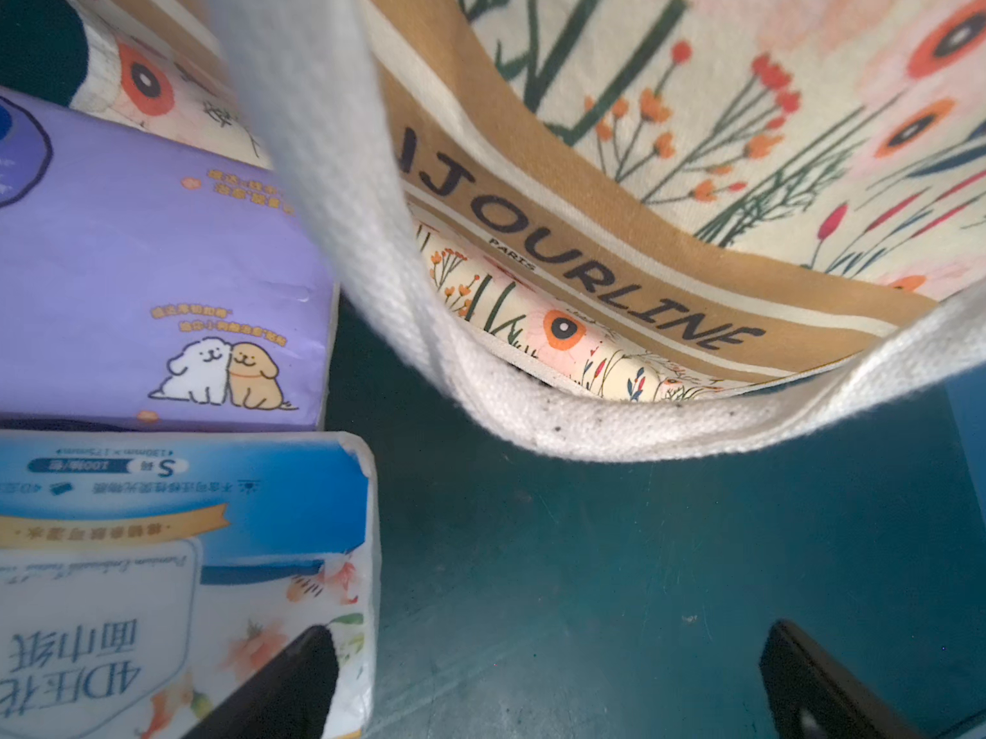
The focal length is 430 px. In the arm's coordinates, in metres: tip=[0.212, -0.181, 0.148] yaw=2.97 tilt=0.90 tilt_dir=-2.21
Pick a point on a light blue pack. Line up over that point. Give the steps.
Light blue pack: pixel (141, 556)
Going straight down, the gripper lands at: (413, 557)
Offset right in the image ≈ -0.087 m
Offset up in the image ≈ 0.008 m
Image right, in the arm's axes = (cos(yaw), sin(yaw)) = (cos(2.97), sin(2.97)) = (-0.985, 0.171)
Image up, in the arm's axes = (-sin(yaw), cos(yaw)) = (-0.171, -0.985)
Move = offset right × image right + offset up × image up = -0.087 × (-0.985, 0.171) + 0.008 × (-0.171, -0.985) = (0.084, -0.023) m
Goal = tip + move = (0.212, -0.181) + (0.084, -0.023) = (0.296, -0.204) m
Distance to move = √(0.084² + (-0.023)²) = 0.087 m
Already lined up (within 0.02 m)? 0.087 ≥ 0.02, so no
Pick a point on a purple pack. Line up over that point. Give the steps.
Purple pack: pixel (128, 268)
Going straight down, the gripper lands at: (413, 557)
Offset right in the image ≈ -0.108 m
Offset up in the image ≈ 0.087 m
Image right, in the arm's axes = (cos(yaw), sin(yaw)) = (cos(2.97), sin(2.97)) = (-0.985, 0.171)
Image up, in the arm's axes = (-sin(yaw), cos(yaw)) = (-0.171, -0.985)
Move = offset right × image right + offset up × image up = -0.108 × (-0.985, 0.171) + 0.087 × (-0.171, -0.985) = (0.092, -0.104) m
Goal = tip + move = (0.212, -0.181) + (0.092, -0.104) = (0.304, -0.285) m
Distance to move = √(0.092² + (-0.104)²) = 0.139 m
Already lined up (within 0.02 m)? 0.139 ≥ 0.02, so no
